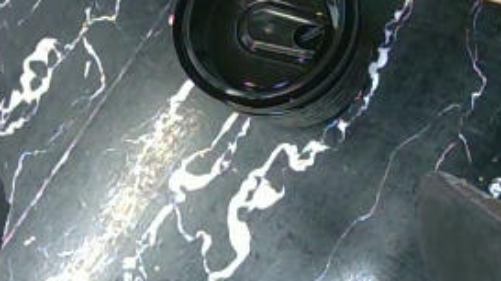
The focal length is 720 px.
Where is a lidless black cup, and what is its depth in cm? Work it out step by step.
Location: (268, 13)
Opposite edges: (177, 49), (358, 16)
Apparent size = √((358 - 177)² + (49 - 16)²) = 184 px
Physical size ≈ 8.8 cm
Distance = focal length · physical size / apparent size = 720 · 8.8 / 184 = 34.4 cm
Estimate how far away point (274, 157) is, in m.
0.420
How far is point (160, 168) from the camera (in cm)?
43.9
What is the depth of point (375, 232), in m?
0.396
